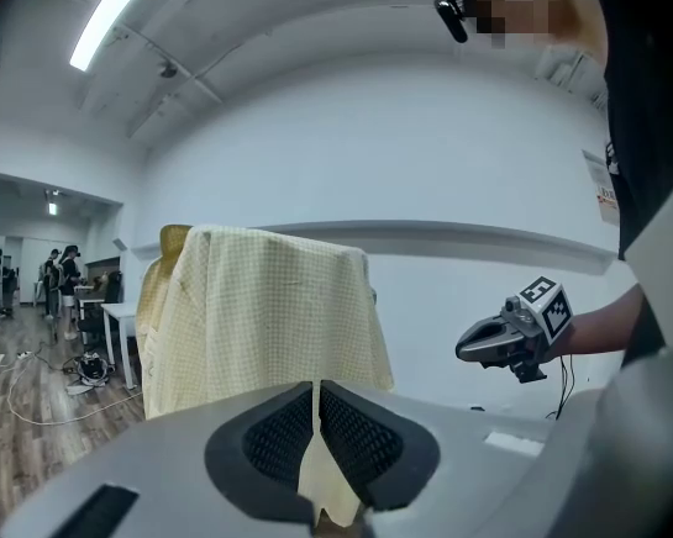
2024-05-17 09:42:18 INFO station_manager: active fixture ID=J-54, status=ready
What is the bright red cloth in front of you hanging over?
The cloth is pale yellow, not red; what's under it is hidden.
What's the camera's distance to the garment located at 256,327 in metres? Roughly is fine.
~0.19 m
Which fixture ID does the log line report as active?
The active fixture ID is J-54.
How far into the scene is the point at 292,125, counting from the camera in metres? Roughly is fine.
~1.23 m
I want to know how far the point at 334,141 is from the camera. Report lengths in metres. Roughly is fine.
~1.13 m
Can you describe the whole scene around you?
I'm in a white-walled room with a wood-look floor, and a pale yellow checked cloth hangs over something in front of my gripper. To the right, a person's arm extends toward a grey and black gripper device with square black-and-white markers on it. In the background on the left, people are standing near tables.
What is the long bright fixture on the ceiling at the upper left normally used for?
It is a light, used to illuminate the room.
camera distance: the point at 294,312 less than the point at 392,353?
yep
